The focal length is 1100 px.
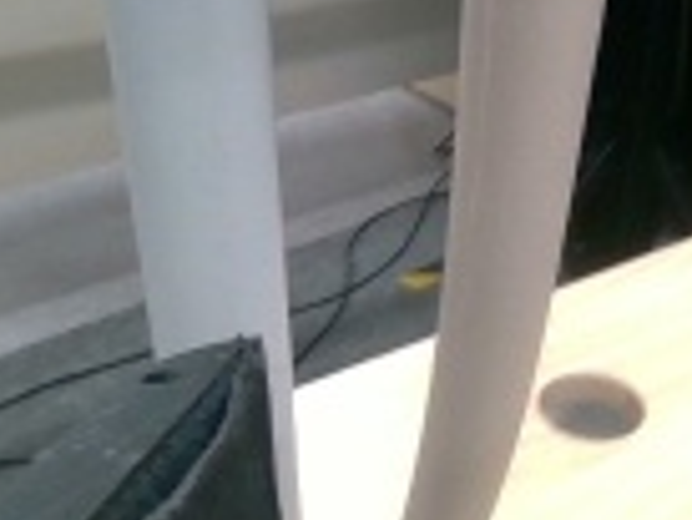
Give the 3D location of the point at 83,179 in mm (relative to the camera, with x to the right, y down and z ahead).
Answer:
(-422, -130, 1961)

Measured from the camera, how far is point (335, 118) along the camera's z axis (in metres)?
2.050

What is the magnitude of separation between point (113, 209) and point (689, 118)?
0.951m

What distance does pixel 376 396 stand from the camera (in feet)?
1.652

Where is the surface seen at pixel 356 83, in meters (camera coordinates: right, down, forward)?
(0.025, -0.281, 1.813)

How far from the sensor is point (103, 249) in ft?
6.089

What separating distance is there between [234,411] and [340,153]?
1.960 m

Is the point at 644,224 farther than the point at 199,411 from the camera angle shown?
Yes

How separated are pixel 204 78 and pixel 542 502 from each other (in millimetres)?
340

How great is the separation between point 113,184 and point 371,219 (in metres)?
0.434

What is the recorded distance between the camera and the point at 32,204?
188.8 centimetres

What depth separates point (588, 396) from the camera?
0.499 m

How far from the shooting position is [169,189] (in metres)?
0.148

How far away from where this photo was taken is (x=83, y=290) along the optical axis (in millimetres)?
1779

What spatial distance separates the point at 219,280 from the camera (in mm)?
153
